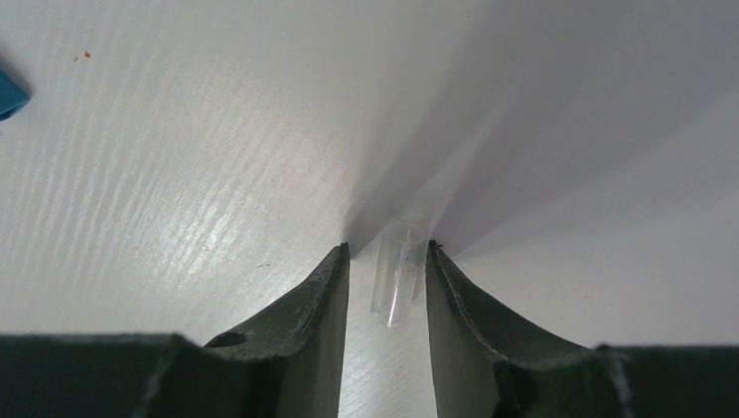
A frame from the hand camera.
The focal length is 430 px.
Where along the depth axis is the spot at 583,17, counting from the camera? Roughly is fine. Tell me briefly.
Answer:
10 cm from the camera.
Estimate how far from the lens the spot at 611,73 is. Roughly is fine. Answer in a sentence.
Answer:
It's roughly 11 cm from the lens.
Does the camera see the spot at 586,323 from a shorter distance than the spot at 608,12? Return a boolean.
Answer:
false
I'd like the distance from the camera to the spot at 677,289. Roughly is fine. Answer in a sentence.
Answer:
Its depth is about 14 cm.
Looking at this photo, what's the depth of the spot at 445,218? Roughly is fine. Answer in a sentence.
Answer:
That's 14 cm.
